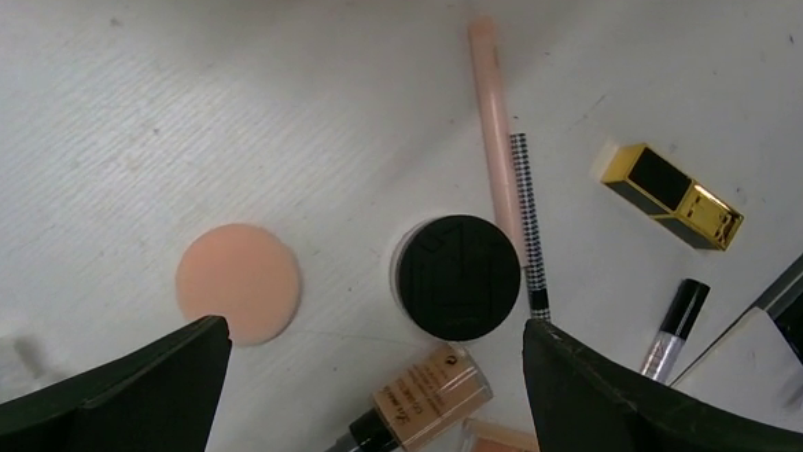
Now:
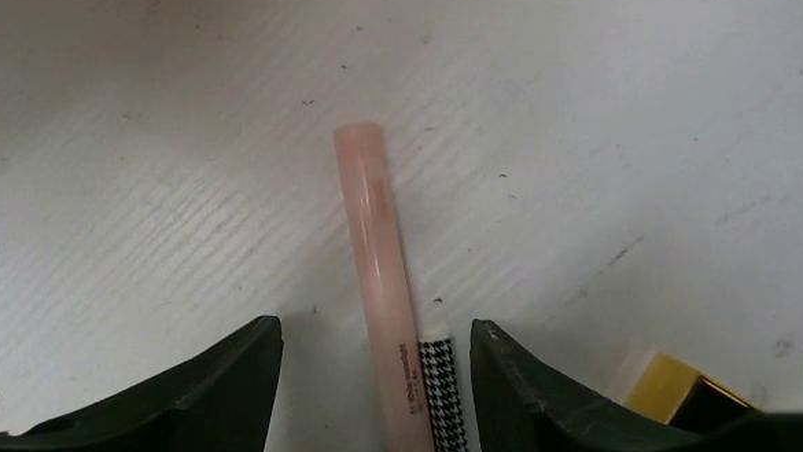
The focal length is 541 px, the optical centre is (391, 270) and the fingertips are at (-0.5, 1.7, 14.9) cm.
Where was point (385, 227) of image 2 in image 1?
[497, 72]
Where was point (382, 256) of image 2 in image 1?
[495, 90]
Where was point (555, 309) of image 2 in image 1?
[572, 124]
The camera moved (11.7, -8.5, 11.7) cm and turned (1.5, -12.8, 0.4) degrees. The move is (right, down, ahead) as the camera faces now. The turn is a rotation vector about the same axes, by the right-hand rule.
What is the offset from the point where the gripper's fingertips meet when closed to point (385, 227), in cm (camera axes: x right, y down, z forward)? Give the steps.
In image 1: (497, 72)
Lens distortion: small
With the camera's turn undone = (497, 72) rotated by (-1.5, 12.8, -0.4) degrees = (627, 73)
Parallax in x = 627 − 385 = 242 px
Pixels from centre = 627 − 391 = 236 px
Depth = (focal length × move right − pixels from centre × move ahead) / parallax = (541 × 11.7 − 236 × 11.7) / 242 = (6329.7 − 2761.2) / 242 = 3568.5 / 242 = 14.7 cm
Right of the camera = (x − centre x) × depth / focal length = (385 − 391) × 14.7 / 541 = -0.2 cm
Down from the camera = (y − centre y) × depth / focal length = (227 − 270) × 14.7 / 541 = -1.2 cm
Offset = (right, down, depth) − fingertips = (-0.2, -1.2, 14.7) − (-0.5, 1.7, 14.9) = (0.3, -2.9, -0.2) cm
Would closing now pinch that exact spot? no
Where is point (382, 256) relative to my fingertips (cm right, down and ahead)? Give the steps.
In image 1: (495, 90)
Lens distortion: small
With the camera's turn undone = (495, 90) rotated by (-1.5, 12.8, -0.4) degrees = (625, 92)
Parallax in x = 625 − 382 = 243 px
Pixels from centre = 625 − 391 = 234 px
Depth = (focal length × move right − pixels from centre × move ahead) / parallax = (541 × 11.7 − 234 × 11.7) / 243 = (6329.7 − 2737.8) / 243 = 3591.9 / 243 = 14.8 cm
Right of the camera = (x − centre x) × depth / focal length = (382 − 391) × 14.8 / 541 = -0.2 cm
Down from the camera = (y − centre y) × depth / focal length = (256 − 270) × 14.8 / 541 = -0.4 cm
Offset = (right, down, depth) − fingertips = (-0.2, -0.4, 14.8) − (-0.5, 1.7, 14.9) = (0.3, -2.1, -0.1) cm
Would closing now pinch that exact spot? no
